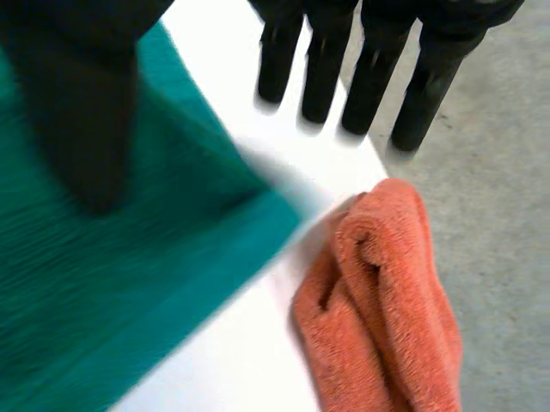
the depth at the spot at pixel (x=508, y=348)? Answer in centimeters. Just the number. 54.6
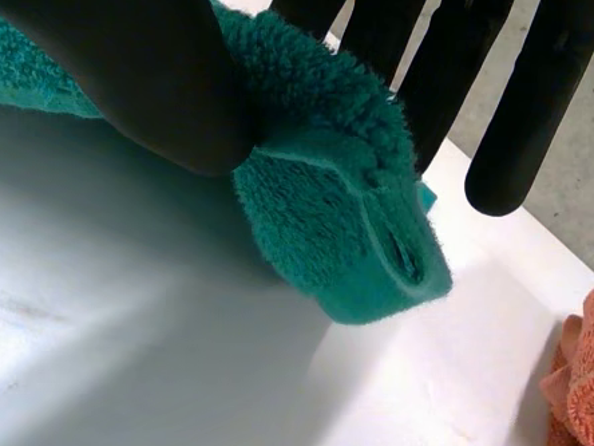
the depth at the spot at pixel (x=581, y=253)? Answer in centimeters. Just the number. 55.2
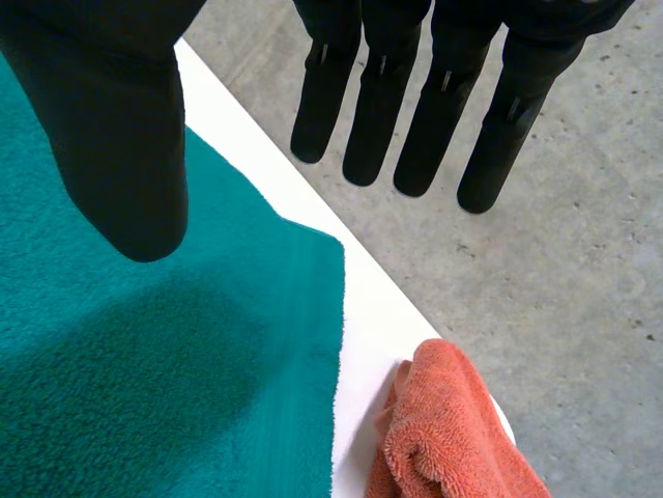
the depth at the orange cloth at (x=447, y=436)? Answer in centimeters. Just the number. 21.2
